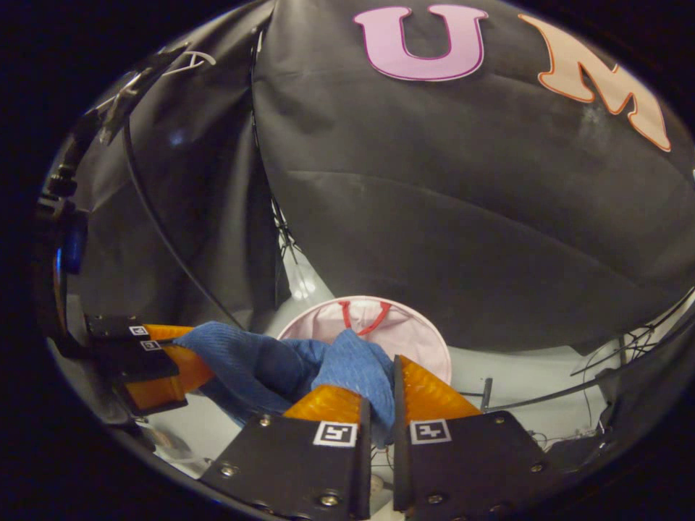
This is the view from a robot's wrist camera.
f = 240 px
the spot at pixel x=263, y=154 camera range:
618 millimeters
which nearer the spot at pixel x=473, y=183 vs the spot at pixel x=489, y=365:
The spot at pixel x=473, y=183
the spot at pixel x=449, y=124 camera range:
343 millimeters
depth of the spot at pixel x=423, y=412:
75 millimeters
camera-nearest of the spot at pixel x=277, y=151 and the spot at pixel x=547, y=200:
The spot at pixel x=547, y=200
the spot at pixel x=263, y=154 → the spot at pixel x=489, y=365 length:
1144 millimeters
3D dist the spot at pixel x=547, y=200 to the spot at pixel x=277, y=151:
694 millimeters
